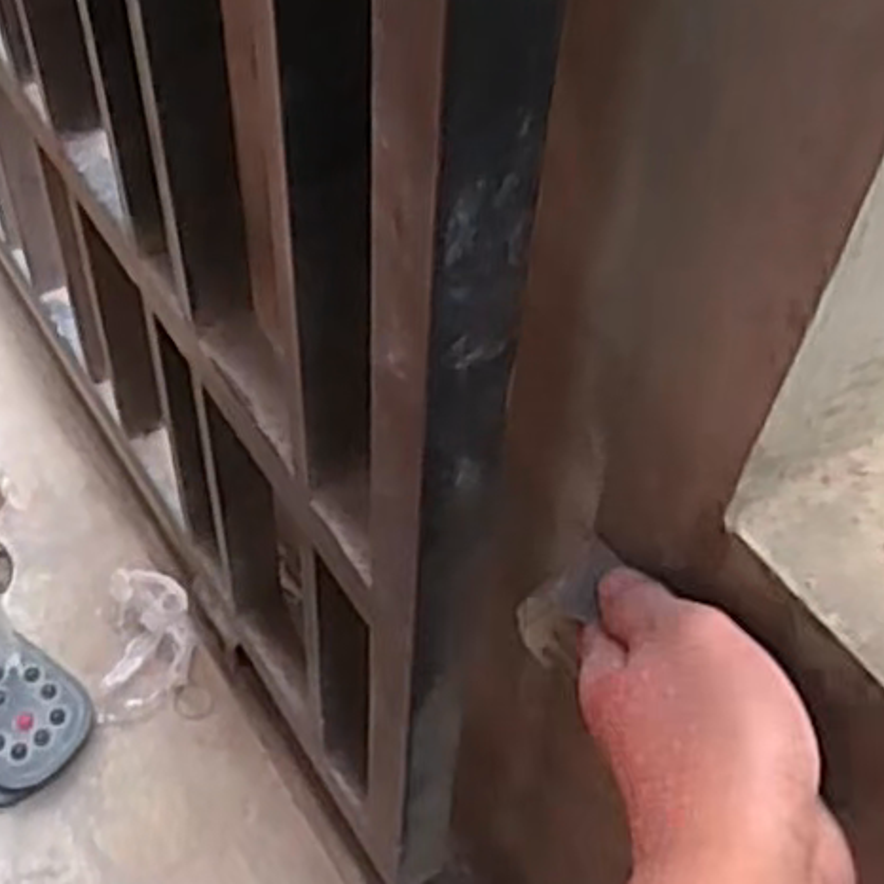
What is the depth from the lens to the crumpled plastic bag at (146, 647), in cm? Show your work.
Opposite edges: (153, 569), (129, 722)
Actual size across the view ≈ 11.7 cm
Apparent size = √((153 - 129)² + (722 - 569)²) = 155 px
Focal length ≈ 1210 px
Depth = focal length · actual size / apparent size = 1210 · 11.7 / 155 = 91.3 cm
